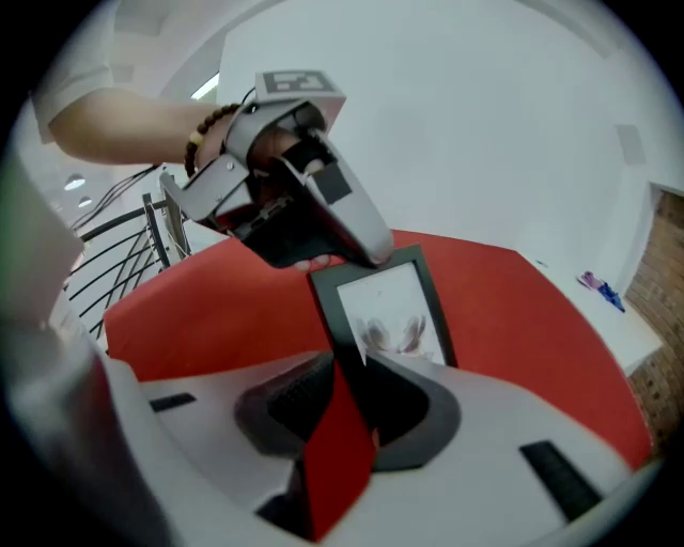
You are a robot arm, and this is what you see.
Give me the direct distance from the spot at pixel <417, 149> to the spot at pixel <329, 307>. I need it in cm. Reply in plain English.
The distance separating the spot at pixel <417, 149> and the spot at pixel <329, 307> is roughly 66.3 cm.

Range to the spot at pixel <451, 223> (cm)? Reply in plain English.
The camera is separated from the spot at pixel <451, 223> by 56.9 cm.

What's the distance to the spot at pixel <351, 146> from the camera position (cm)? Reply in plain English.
The spot at pixel <351, 146> lies at roughly 55.1 cm from the camera.

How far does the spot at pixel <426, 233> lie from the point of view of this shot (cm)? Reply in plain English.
The depth at the spot at pixel <426, 233> is 62.1 cm.

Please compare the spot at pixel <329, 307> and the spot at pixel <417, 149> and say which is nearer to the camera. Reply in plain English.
Comparing how far the spot at pixel <329, 307> and the spot at pixel <417, 149> are from the camera, the nearer is the spot at pixel <329, 307>.

